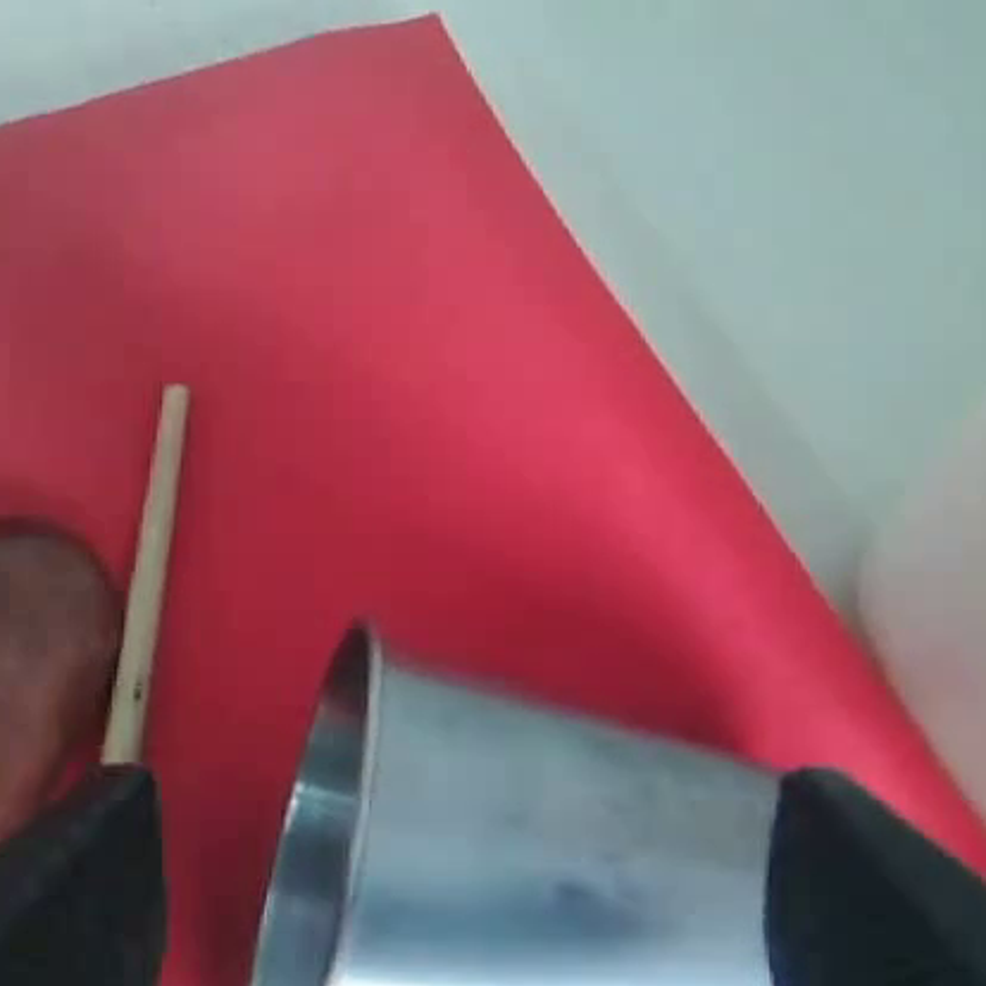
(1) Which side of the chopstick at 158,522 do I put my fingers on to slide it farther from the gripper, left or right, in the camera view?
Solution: right
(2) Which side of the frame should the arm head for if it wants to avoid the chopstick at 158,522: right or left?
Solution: right
